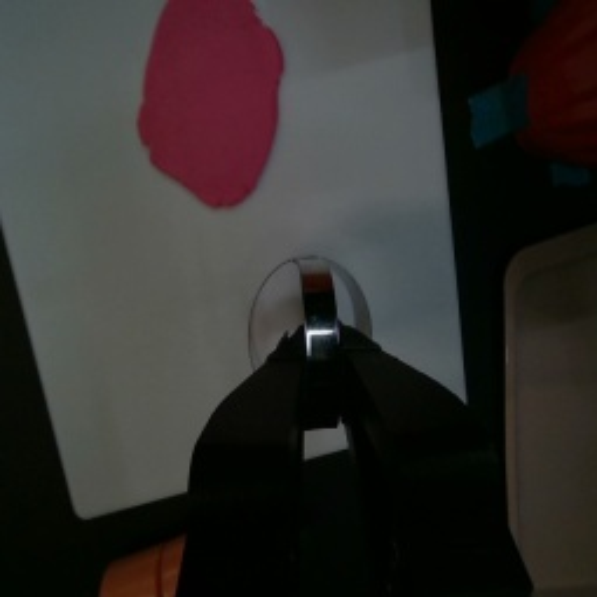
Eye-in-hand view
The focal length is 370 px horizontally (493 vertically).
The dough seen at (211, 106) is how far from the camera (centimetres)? approx. 20.5 cm
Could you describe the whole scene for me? A white board lies on a dark surface, with a flattened pink piece of dough on it and a black gripper holding a round metal cutter nearby. To the right are a red object with blue tape and a pale tray-like container. Part of an orange object shows at the bottom edge, and the lighting is dim.
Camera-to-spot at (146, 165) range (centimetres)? approx. 20.7 cm
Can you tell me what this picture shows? A dark gripper holds a shiny round metal cutter over a white board that has a flat pink piece of dough on it.
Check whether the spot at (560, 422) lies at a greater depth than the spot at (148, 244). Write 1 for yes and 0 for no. 1
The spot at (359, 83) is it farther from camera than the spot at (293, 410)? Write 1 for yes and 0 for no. 1
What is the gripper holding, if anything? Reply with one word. Cutter
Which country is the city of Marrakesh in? Marrakesh is in Morocco.
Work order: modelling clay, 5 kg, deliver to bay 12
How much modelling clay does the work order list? The work order lists 5 kg of modelling clay.
